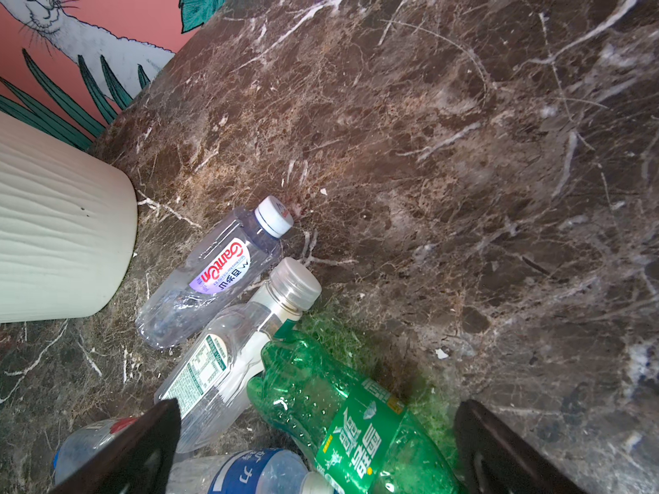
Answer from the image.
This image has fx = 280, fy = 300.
If the picture loses rows of pixels from its bottom, does the cap at x=274, y=217 outlast the green plastic bottle at x=361, y=438? yes
If an editor dragged the two together until they overlapped, respecting occlusion by depth, which of the cap at x=274, y=217 or the green plastic bottle at x=361, y=438 would get covered? the cap
To make 'the cap at x=274, y=217 is ___ the camera than the green plastic bottle at x=361, y=438' false, which would you put in the blank, farther from or closer to? closer to
